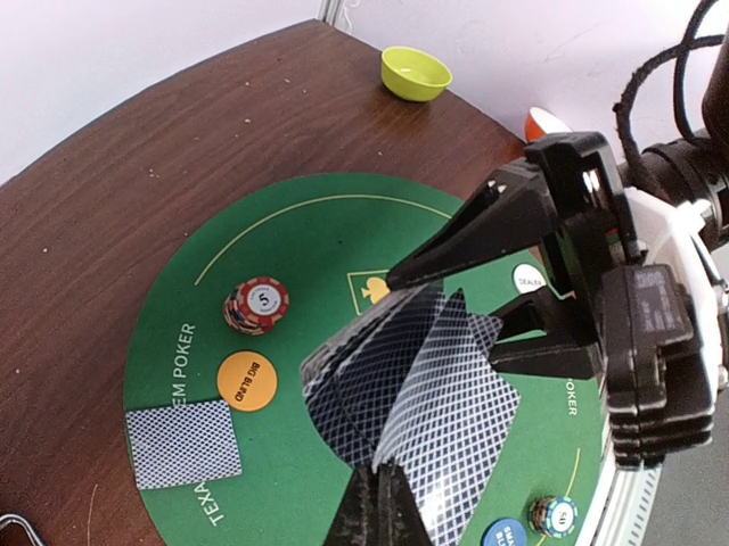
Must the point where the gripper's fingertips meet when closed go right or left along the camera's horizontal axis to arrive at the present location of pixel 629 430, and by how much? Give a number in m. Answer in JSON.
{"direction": "right", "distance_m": 0.053}

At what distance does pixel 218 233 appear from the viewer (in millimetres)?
345

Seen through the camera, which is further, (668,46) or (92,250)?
(668,46)

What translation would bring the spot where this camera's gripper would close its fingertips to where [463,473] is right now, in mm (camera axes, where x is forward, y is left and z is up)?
(24, -29, -12)

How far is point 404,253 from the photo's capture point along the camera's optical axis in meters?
0.397

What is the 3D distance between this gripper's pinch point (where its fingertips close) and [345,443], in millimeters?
23

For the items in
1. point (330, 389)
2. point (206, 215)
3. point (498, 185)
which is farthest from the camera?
point (206, 215)

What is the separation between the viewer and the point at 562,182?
0.434 feet

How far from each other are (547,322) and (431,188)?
31.8cm

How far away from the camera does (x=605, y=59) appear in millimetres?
460

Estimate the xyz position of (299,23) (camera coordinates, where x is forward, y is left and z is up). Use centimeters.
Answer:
(58.9, 14.2, 48.5)

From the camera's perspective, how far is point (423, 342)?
5.72 inches

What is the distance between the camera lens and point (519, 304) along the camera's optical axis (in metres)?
0.188

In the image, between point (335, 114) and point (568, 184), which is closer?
point (568, 184)

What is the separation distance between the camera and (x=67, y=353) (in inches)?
9.90

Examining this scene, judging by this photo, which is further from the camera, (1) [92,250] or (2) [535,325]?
(1) [92,250]

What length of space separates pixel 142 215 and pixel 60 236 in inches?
3.66

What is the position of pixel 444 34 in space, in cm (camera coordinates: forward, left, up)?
(57.7, -12.4, 44.6)

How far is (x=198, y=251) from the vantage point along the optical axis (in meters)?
0.330

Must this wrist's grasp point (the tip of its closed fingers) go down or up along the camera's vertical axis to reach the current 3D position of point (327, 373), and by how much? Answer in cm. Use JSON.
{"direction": "up", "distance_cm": 2.3}

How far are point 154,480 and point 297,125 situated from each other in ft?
1.363

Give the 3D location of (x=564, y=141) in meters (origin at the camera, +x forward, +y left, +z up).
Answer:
(0.122, -0.069, 0.052)

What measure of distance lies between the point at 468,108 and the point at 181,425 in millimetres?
603

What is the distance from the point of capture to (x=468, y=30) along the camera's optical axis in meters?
0.551

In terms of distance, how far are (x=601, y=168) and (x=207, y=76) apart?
0.529 metres

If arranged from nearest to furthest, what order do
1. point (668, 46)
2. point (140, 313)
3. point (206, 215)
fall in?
point (140, 313)
point (206, 215)
point (668, 46)

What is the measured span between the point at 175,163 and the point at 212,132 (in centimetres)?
6.5
